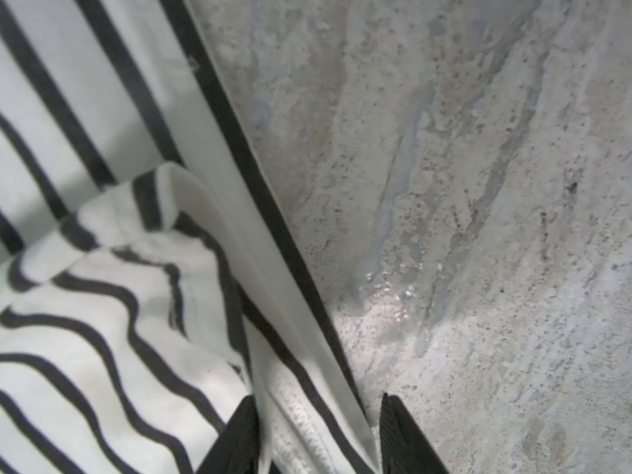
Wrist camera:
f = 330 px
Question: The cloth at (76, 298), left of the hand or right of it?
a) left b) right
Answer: a

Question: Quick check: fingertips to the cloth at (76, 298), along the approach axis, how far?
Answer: 0.4 in

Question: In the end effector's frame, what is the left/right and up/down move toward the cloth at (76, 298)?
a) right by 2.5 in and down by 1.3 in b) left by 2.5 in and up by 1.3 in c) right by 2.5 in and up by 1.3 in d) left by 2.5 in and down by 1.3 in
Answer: b

